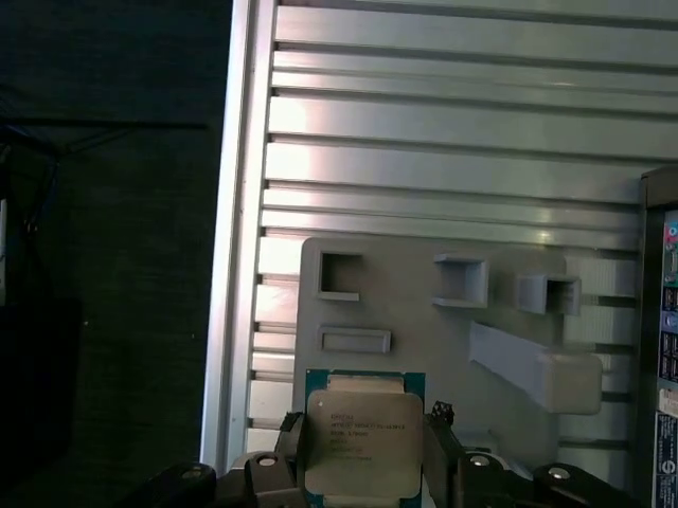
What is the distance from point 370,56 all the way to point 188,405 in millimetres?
1069

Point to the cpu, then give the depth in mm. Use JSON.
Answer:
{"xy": [363, 430], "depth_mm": 154}

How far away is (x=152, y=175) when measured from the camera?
1.180 m

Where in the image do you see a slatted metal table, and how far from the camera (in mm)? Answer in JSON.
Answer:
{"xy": [424, 139], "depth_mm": 352}

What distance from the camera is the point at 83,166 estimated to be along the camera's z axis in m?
1.185

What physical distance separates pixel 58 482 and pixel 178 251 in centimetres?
72.1

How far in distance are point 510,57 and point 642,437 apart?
0.328 meters

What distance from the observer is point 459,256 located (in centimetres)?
30.5

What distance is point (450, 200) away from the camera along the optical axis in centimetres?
35.2

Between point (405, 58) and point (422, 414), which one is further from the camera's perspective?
point (405, 58)

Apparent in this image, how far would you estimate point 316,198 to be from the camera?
353 millimetres

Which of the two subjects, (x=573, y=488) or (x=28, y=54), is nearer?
(x=573, y=488)

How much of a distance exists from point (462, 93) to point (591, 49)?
0.117 m

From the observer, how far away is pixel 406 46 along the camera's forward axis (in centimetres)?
35.4

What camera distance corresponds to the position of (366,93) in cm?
35.5

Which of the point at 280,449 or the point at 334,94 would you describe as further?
the point at 334,94

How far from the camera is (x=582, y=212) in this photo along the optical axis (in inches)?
13.78

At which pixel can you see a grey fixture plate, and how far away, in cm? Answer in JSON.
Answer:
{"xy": [424, 316], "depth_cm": 34.2}

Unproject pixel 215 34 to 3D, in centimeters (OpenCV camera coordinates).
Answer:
(-35.2, -65.2, 120.2)

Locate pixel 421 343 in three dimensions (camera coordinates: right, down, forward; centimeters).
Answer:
(6.8, 6.8, 34.1)
